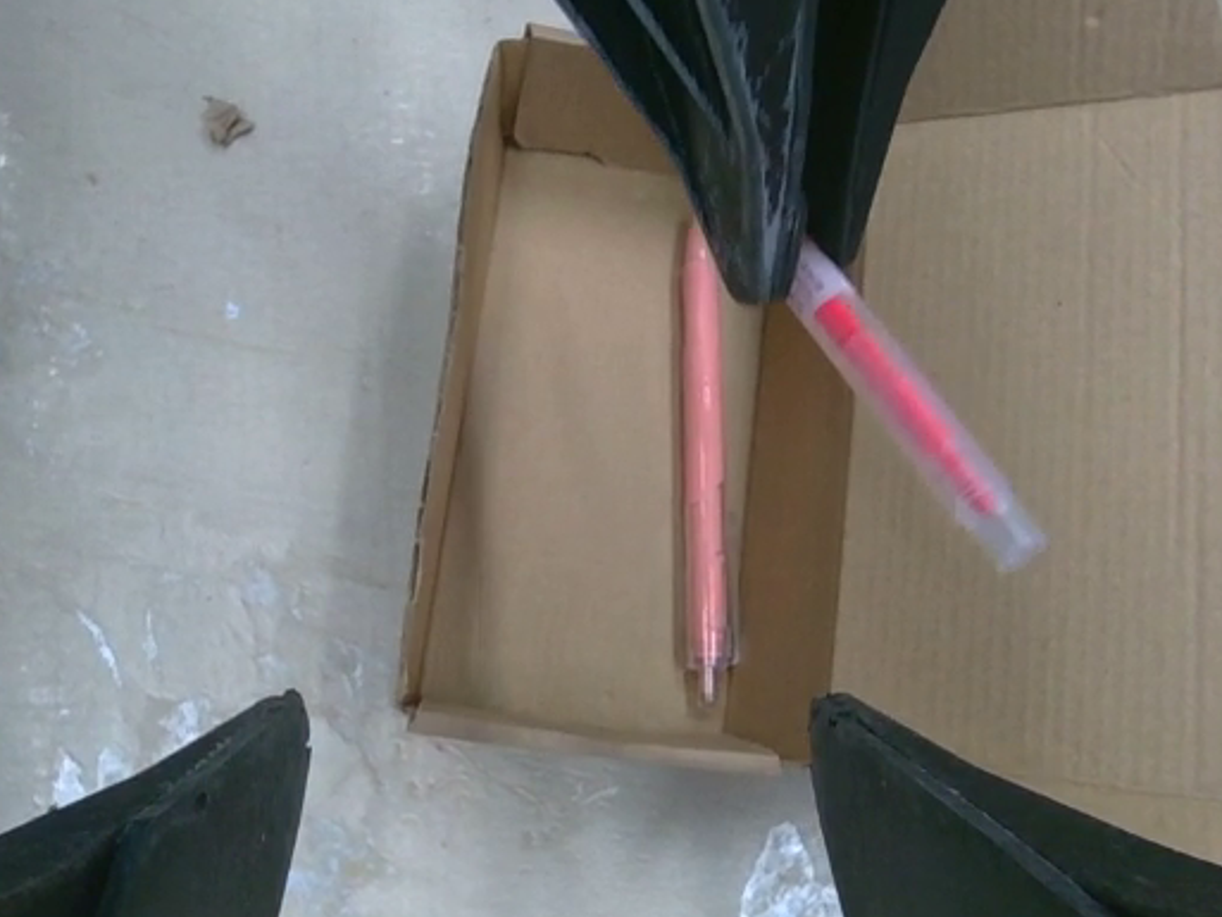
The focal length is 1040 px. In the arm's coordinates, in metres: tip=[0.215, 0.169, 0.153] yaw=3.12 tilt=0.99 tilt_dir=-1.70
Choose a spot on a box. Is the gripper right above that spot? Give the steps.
Box: at (1196, 256)
Spot straight below the gripper: (481, 689)
Offset right in the image ≈ 0.160 m
Offset up in the image ≈ 0.100 m
Image right, in the arm's axes = (cos(yaw), sin(yaw)) = (cos(3.12), sin(3.12)) = (-1.000, 0.022)
Image up, in the arm's axes = (-sin(yaw), cos(yaw)) = (-0.022, -1.000)
Move = offset right × image right + offset up × image up = 0.160 × (-1.000, 0.022) + 0.100 × (-0.022, -1.000) = (-0.162, -0.096) m
New position = tip + move = (0.215, 0.169) + (-0.162, -0.096) = (0.053, 0.073) m
Distance to move = √((-0.162)² + (-0.096)²) = 0.188 m
Lined up (within 0.02 m)? 0.188 ≥ 0.02, so no
